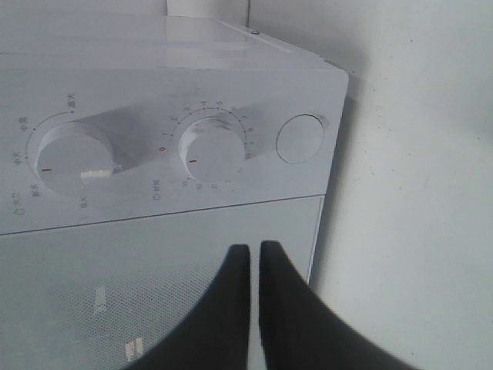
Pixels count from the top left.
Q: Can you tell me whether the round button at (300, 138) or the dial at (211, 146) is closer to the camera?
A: The dial
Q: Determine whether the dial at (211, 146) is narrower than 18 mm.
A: Nope
